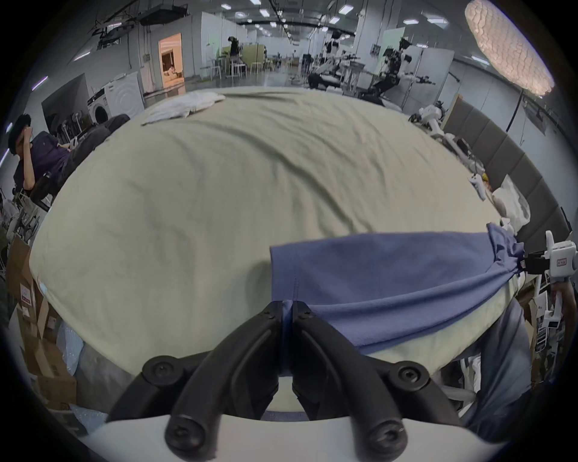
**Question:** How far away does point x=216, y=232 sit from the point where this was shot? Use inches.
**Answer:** 7.0 in.

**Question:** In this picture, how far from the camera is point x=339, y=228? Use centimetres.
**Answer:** 19.7 cm.

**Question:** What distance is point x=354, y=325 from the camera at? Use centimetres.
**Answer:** 12.8 cm.

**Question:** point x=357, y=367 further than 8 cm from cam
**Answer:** Nope.

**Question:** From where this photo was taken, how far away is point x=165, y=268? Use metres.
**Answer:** 0.147 m.

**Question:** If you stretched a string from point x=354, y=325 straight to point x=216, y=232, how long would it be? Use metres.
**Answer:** 0.167 m.

